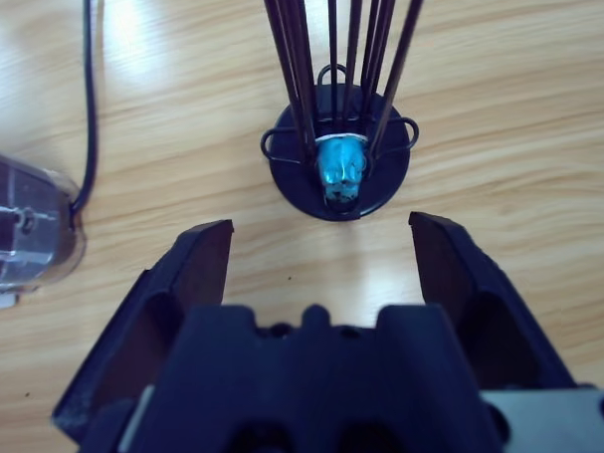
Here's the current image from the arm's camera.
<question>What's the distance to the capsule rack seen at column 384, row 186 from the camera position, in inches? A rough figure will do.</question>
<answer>The capsule rack seen at column 384, row 186 sits about 9 in away.</answer>
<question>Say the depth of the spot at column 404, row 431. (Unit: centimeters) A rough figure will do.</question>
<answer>4 cm.</answer>
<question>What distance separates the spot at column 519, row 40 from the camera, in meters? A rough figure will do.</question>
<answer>0.24 m.</answer>
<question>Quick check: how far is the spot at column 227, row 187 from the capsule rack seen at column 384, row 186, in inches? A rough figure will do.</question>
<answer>Just about 5 in.</answer>
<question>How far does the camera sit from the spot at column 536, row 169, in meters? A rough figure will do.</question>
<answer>Somewhere near 0.22 m.</answer>
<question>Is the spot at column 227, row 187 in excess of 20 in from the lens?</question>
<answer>No</answer>
